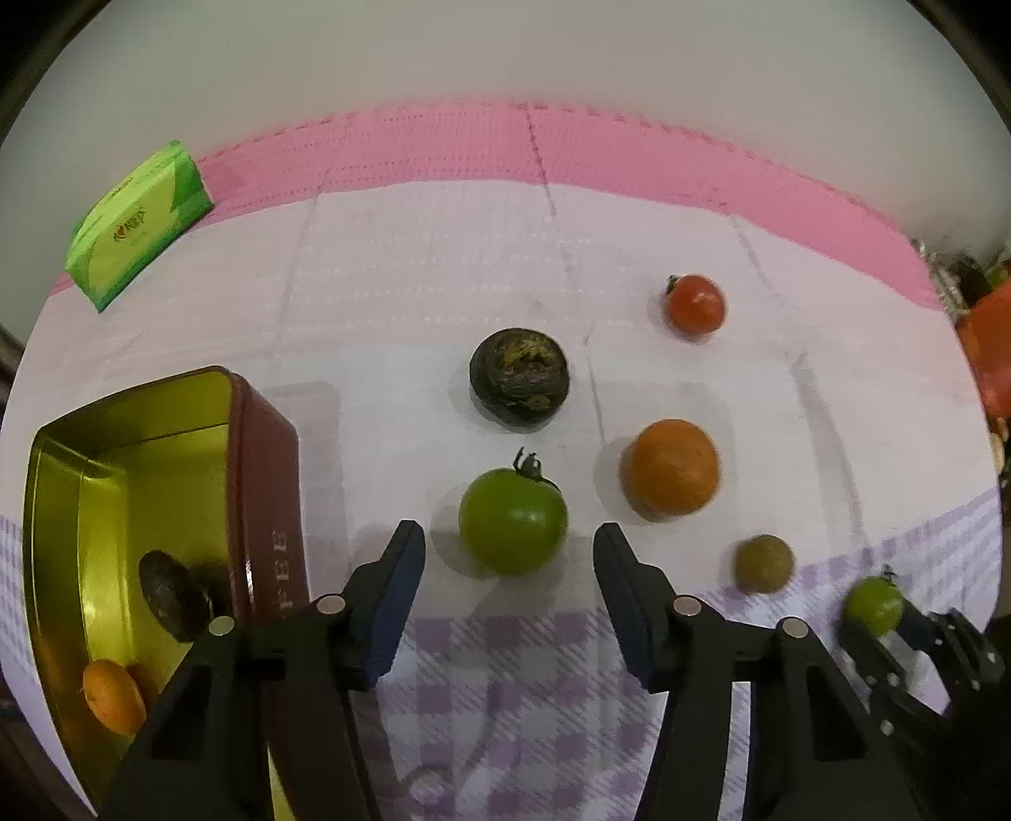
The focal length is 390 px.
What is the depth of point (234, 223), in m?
0.201
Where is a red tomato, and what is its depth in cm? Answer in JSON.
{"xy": [696, 306], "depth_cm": 16.5}
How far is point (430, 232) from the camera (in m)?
0.198
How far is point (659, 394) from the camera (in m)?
0.170
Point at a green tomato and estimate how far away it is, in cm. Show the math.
Pixel: (514, 517)
Edge pixels: (483, 473), (543, 564)
Apparent span = sqrt((543 - 483)^2 + (564 - 473)^2) = 109 px
Physical span: about 3.5 cm
Distance = focal length * physical span / apparent span = 390 * 3.5 / 109 = 12.5 cm
